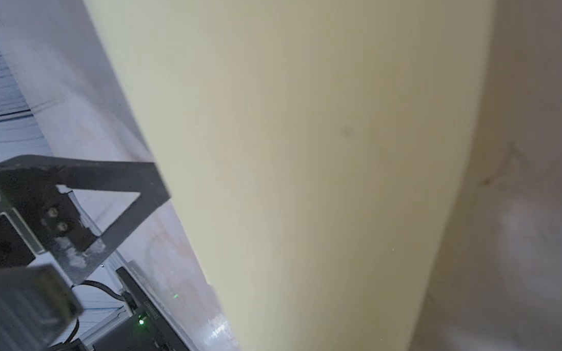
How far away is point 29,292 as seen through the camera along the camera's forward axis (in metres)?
0.083

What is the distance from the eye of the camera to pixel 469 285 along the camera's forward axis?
62 millimetres

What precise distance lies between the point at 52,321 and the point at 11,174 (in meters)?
0.113

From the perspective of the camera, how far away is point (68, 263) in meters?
0.181

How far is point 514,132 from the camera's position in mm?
45

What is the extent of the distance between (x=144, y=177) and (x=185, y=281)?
0.112 metres

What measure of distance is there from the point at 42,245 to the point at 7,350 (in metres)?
0.106

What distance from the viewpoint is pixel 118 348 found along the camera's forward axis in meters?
0.405

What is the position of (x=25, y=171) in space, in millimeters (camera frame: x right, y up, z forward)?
(-112, 2, 170)

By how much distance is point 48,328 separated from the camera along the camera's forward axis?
84 millimetres

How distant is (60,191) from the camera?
178 millimetres

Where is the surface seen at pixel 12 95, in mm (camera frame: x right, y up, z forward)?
(-348, 99, 501)

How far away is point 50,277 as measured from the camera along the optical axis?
3.28 inches

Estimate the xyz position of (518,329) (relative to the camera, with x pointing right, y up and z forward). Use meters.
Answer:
(0.043, -0.026, 0.057)

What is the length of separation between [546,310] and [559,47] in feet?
0.128

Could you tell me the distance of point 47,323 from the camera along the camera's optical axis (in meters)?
0.084
